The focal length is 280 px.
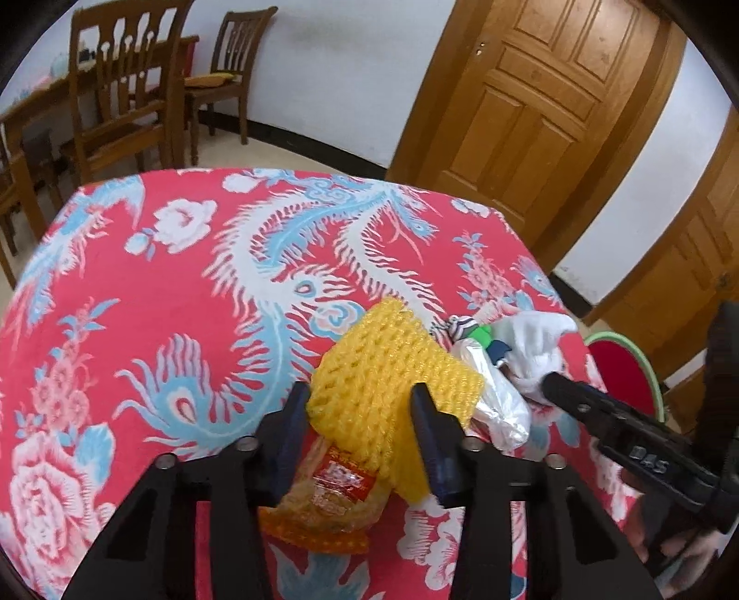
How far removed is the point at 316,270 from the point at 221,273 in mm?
68

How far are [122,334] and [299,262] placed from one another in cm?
13.6

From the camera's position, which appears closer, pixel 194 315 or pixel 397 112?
pixel 194 315

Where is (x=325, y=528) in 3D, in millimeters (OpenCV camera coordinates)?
(-16, 91, 97)

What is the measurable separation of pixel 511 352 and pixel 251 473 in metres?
0.170

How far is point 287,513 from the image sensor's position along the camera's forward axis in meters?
0.097

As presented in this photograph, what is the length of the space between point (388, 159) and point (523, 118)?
744mm

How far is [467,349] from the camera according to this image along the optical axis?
0.155m

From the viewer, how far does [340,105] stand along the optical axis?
1.180 meters

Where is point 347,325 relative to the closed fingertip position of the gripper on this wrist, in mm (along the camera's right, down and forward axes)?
(-10, -29, 52)

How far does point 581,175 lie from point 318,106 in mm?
1430

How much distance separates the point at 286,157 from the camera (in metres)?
1.415

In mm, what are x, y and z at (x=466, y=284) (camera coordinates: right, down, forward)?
(93, -28, 242)

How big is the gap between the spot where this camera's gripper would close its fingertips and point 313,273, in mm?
101

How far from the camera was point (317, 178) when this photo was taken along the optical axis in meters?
0.283

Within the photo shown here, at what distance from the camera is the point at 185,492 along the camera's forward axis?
0.057 metres

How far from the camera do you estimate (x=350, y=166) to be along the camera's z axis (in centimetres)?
141.0

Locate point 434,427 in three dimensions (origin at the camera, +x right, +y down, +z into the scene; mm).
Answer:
(24, 37, 87)

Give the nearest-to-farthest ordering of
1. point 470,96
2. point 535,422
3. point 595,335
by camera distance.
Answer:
point 535,422 → point 595,335 → point 470,96

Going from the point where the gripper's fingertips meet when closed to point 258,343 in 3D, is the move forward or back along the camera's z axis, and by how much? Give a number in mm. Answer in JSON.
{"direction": "forward", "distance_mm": 27}

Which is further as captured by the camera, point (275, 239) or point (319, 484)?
point (275, 239)

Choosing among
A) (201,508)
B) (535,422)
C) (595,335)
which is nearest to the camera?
(201,508)

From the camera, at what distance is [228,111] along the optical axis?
53.97 inches

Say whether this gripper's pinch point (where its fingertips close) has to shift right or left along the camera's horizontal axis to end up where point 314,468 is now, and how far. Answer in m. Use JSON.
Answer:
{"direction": "left", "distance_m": 0.020}

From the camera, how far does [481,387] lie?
5.38 inches

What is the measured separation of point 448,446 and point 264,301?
0.462 ft
